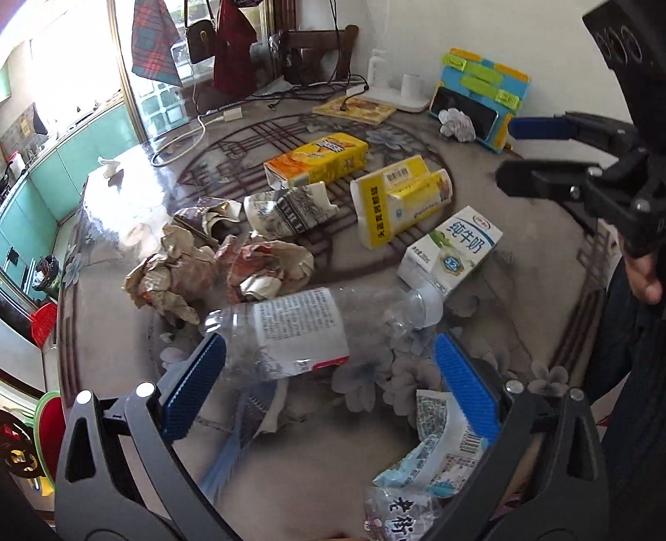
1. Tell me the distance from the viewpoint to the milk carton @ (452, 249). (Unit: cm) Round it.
Approximately 21 cm
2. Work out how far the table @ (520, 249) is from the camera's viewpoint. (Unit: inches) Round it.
Approximately 10 in
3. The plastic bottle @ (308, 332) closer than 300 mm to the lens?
Yes
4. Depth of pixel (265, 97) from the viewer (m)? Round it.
Approximately 0.59 m
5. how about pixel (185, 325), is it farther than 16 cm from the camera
Yes
